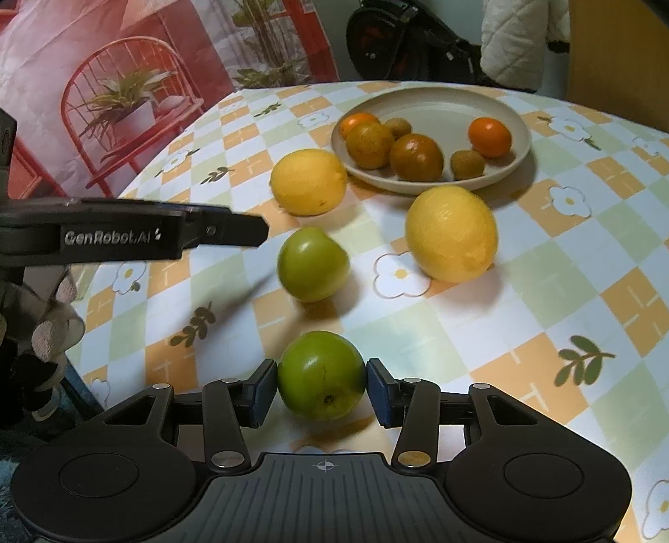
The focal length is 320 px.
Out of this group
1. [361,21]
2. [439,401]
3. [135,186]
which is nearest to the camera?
[439,401]

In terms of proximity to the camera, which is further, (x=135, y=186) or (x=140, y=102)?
(x=140, y=102)

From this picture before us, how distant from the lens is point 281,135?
385 millimetres

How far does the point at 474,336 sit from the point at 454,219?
7.0 cm

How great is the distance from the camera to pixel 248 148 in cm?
39.0

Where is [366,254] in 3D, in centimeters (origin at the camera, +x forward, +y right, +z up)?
(23.2, 2.3, 1.3)

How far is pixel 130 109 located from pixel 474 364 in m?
1.05

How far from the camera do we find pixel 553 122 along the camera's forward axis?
27.7 cm

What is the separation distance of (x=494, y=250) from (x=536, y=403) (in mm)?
90

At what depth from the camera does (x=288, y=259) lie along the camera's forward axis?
0.20 m

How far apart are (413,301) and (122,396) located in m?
0.25

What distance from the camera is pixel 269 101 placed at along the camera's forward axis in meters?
0.49

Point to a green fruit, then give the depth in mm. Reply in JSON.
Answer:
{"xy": [321, 374], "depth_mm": 127}

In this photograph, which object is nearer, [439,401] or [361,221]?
[439,401]

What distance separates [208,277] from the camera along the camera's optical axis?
263 mm

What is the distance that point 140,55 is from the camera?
0.64m

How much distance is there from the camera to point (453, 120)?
30.0 centimetres

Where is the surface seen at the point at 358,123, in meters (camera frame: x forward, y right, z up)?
(0.284, 0.024, 0.145)
